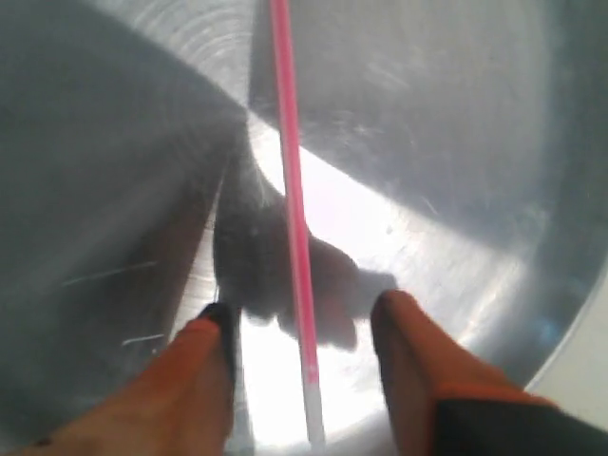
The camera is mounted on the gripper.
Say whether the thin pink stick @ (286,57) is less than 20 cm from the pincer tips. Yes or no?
yes
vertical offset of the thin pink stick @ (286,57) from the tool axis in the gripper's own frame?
6.6 cm up
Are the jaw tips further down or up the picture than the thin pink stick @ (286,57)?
down
